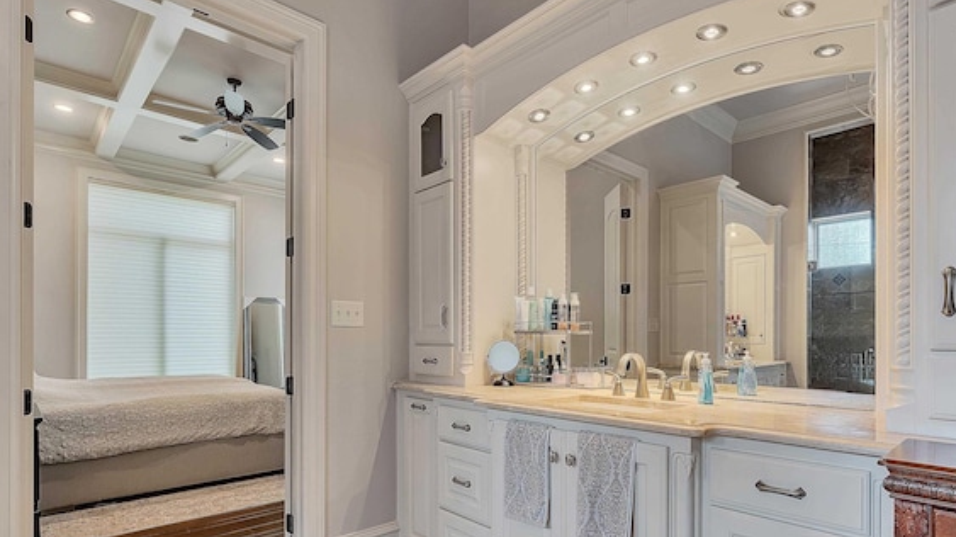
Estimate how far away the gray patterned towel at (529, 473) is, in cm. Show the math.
Opposite edges: (526, 420), (526, 524)
Real span ≈ 35.5 cm
Span in the image = 524 − 420 = 104 px
Focal length ≈ 550 px
Distance = focal length × real span / span in the image = 550 × 35.5 / 104 = 187.7 cm
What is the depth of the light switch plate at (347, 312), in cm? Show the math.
Opposite edges: (330, 313), (364, 313)
Real span ≈ 16.0 cm
Span in the image = 364 − 330 = 34 px
Distance = focal length × real span / span in the image = 550 × 16.0 / 34 = 258.8 cm
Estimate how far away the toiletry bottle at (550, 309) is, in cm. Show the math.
Opposite edges: (550, 292), (551, 330)
Real span ≈ 18.7 cm
Span in the image = √((551 − 550)² + (330 − 292)²) = 38 px
Distance = focal length × real span / span in the image = 550 × 18.7 / 38 = 270.7 cm
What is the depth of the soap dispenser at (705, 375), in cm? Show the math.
Opposite edges: (706, 352), (706, 404)
Real span ≈ 20.4 cm
Span in the image = 404 − 352 = 52 px
Distance = focal length × real span / span in the image = 550 × 20.4 / 52 = 215.8 cm
